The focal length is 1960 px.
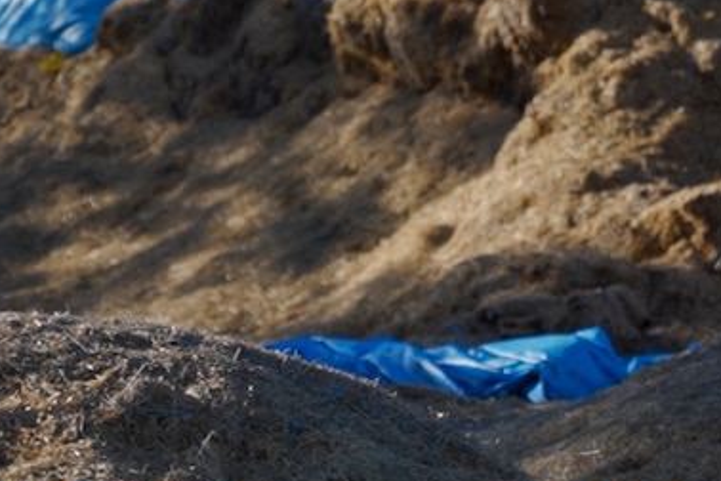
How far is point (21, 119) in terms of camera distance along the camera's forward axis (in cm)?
1798

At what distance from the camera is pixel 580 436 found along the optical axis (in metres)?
7.82

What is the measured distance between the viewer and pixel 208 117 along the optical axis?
16718mm

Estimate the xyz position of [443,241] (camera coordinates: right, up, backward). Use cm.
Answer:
(57, -1, -1353)

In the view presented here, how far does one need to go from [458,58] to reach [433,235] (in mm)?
1863

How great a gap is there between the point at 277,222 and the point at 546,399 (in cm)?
522

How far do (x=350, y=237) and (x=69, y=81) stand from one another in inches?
185

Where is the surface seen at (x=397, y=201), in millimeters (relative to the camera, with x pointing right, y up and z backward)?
(275, 290, -14527)

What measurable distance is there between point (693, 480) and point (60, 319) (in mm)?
2408

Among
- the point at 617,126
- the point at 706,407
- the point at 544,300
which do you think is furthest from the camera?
the point at 617,126

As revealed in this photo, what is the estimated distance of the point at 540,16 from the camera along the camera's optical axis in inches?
553

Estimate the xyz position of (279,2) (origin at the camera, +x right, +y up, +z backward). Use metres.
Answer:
(-0.70, 2.04, -16.78)

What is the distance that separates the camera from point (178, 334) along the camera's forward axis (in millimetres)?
6248

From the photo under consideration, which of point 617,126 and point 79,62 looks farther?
point 79,62

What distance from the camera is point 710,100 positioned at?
1342 centimetres

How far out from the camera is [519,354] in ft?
34.4

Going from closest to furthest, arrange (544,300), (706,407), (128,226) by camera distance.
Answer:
1. (706,407)
2. (544,300)
3. (128,226)

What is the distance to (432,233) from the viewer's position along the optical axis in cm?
1362

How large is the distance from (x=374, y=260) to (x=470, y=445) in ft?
24.6

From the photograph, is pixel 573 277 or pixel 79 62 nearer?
pixel 573 277

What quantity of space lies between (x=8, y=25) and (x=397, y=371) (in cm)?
960

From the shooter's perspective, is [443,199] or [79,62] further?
[79,62]

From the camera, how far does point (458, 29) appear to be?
48.7ft
